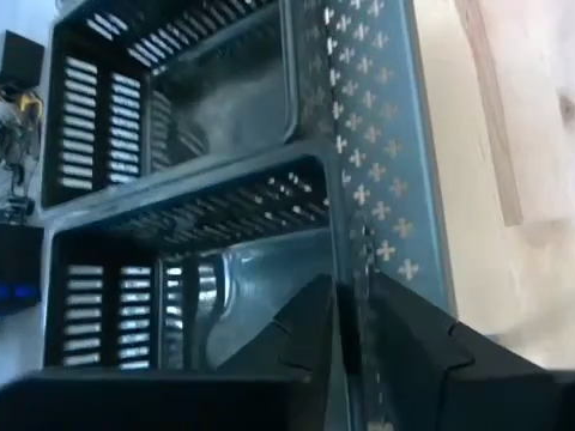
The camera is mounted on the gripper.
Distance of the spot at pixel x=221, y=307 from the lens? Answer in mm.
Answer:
roughly 201 millimetres
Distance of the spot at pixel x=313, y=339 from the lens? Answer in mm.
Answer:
roughly 67 millimetres
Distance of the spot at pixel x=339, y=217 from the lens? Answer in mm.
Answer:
roughly 111 millimetres
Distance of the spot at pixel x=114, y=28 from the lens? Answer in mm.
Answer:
roughly 217 millimetres
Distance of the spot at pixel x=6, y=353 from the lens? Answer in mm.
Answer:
roughly 2467 millimetres
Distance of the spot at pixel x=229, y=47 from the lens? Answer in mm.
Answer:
roughly 216 millimetres
